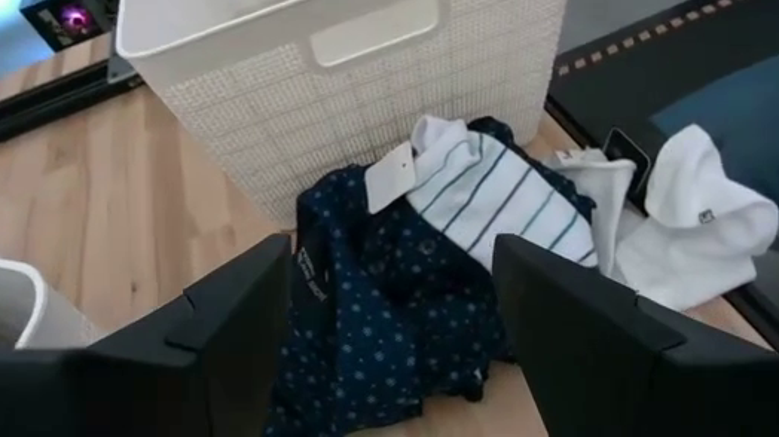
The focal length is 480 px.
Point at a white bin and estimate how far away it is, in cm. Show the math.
Location: (299, 82)
Edges: (133, 64), (550, 64)
Size in the image = 550 − 133 = 417 px
True size ≈ 29.5 cm
Distance = focal length × true size / size in the image = 480 × 29.5 / 417 = 34.0 cm
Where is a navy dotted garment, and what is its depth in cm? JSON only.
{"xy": [396, 341], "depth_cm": 29.3}
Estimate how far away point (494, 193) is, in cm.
32.8
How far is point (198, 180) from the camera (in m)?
0.515
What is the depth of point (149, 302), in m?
0.430
